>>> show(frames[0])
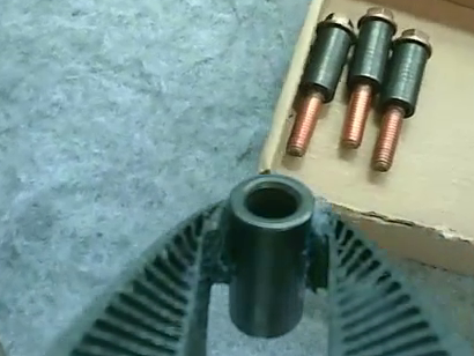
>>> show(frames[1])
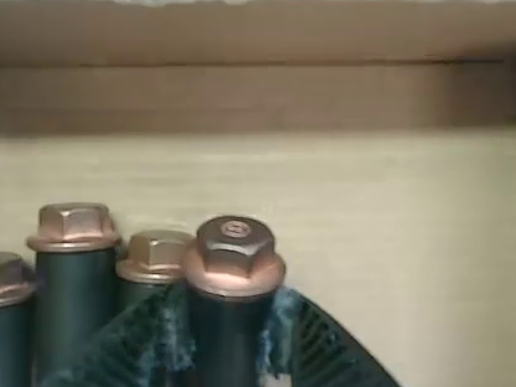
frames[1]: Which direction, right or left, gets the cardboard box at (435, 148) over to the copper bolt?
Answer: left
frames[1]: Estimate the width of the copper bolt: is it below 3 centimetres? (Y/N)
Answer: Y
